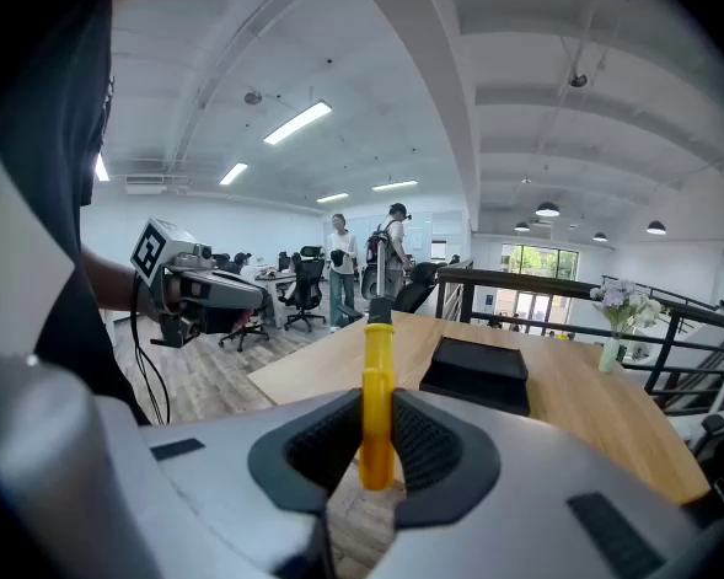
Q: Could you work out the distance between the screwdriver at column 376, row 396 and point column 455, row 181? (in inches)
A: 230.2in
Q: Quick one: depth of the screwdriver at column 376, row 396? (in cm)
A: 9.7cm
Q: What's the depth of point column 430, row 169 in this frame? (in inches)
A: 167.2in
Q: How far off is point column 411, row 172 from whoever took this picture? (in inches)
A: 179.9in
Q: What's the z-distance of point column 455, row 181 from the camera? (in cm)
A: 436.7cm
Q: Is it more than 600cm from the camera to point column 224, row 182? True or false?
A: false
